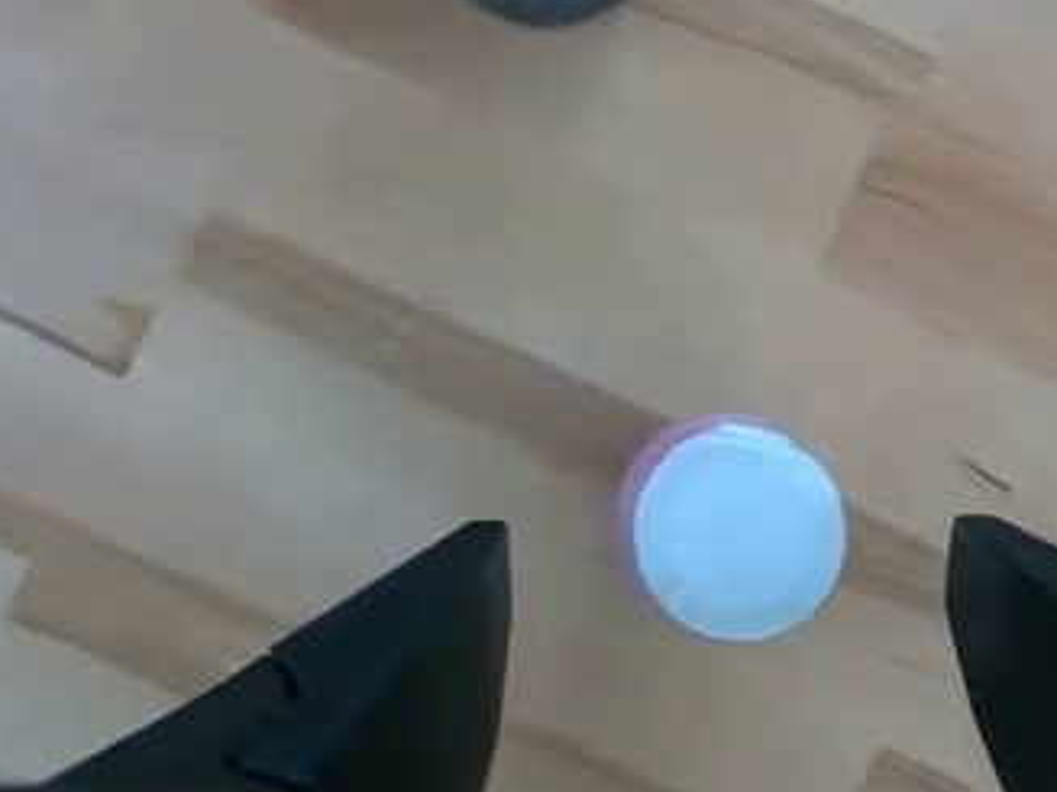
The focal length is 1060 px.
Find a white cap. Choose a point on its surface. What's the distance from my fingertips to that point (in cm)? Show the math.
Where the fingertips would meet: pixel (754, 577), depth ≈ 10.9 cm
White cap: pixel (735, 512), depth ≈ 13.1 cm
Forward = object depth − fingertip depth = 13.1 − 10.9 = 2.2 cm
Right of the fingertips ≈ 0.0 cm
Down from the fingertips ≈ -0.4 cm
Total distance = √(forward² + right² + down²) = √(2.2² + 0.0² + (-0.4)²) = 2.2 cm
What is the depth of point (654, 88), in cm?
23.6
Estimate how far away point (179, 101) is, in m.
0.24
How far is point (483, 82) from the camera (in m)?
0.24
